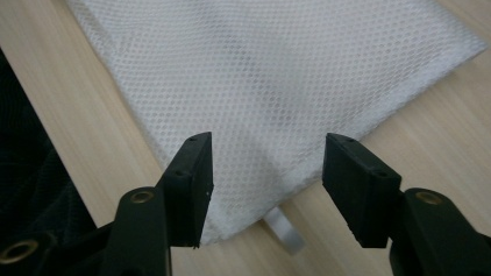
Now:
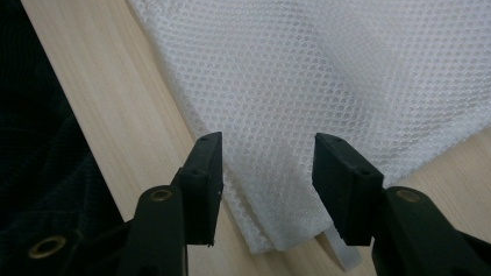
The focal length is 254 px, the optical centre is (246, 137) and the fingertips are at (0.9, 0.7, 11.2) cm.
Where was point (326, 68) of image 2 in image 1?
[259, 80]
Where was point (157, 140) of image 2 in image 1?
[123, 158]
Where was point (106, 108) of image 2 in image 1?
[79, 137]
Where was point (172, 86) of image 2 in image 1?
[133, 112]
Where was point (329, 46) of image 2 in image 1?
[260, 62]
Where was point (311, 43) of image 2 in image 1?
[245, 61]
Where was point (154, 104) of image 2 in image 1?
[119, 128]
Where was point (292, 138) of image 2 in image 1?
[236, 142]
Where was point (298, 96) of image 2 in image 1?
[238, 106]
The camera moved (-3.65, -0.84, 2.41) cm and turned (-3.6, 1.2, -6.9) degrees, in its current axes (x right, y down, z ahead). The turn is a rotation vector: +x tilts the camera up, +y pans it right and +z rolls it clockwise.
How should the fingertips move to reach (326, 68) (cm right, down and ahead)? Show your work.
Match in image 1: (259, 80)
Lens distortion: small
Without the rotation = (259, 80) rotated by (3.6, -1.2, 6.9) degrees = (262, 65)
Disparity in x = 262 − 326 = -64 px
Pixels from centre = 262 − 246 = 16 px
Depth = (focal length × move right − pixels from centre × move ahead) ÷ disparity = (254 × (-3.65) − 16 × 2.41) ÷ (-64) = (-927.1 − 38.56) ÷ (-64) = -965.66 ÷ (-64) = 15.1 cm
Right of the camera = (x − centre x) × depth ÷ focal length = (326 − 246) × 15.1 ÷ 254 = 4.8 cm
Down from the camera = (y − centre y) × depth ÷ focal length = (68 − 137) × 15.1 ÷ 254 = -4.1 cm
From the fingertips = (right, down, depth) − fingertips = (4.8, -4.1, 15.1) − (0.9, 0.7, 11.2) = (3.9, -4.8, 3.9) cm
Between the fingers? no
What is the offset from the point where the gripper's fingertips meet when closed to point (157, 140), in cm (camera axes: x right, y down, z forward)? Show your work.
Match in image 1: (123, 158)
Lens distortion: small
Without the rotation = (123, 158) rotated by (3.6, -1.2, 6.9) degrees = (116, 127)
Disparity in x = 116 − 157 = -41 px
Pixels from centre = 116 − 246 = -130 px
Depth = (focal length × move right − pixels from centre × move ahead) ÷ disparity = (254 × (-3.65) − (-130) × 2.41) ÷ (-41) = (-927.1 − (-313.3)) ÷ (-41) = -613.8 ÷ (-41) = 15.0 cm
Right of the camera = (x − centre x) × depth ÷ focal length = (157 − 246) × 15.0 ÷ 254 = -5.3 cm
Down from the camera = (y − centre y) × depth ÷ focal length = (140 − 137) × 15.0 ÷ 254 = 0.2 cm
From the fingertips = (right, down, depth) − fingertips = (-5.3, 0.2, 15.0) − (0.9, 0.7, 11.2) = (-6.2, -0.5, 3.8) cm
Between the fingers? no
